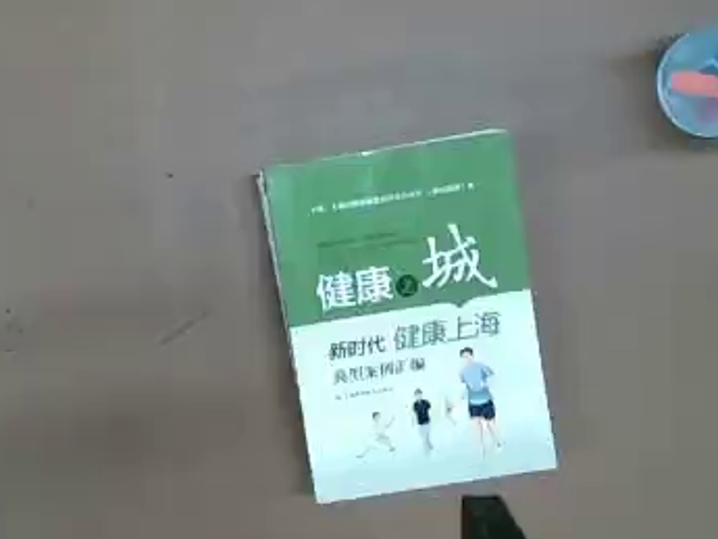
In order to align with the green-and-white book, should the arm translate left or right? right
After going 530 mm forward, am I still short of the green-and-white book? no
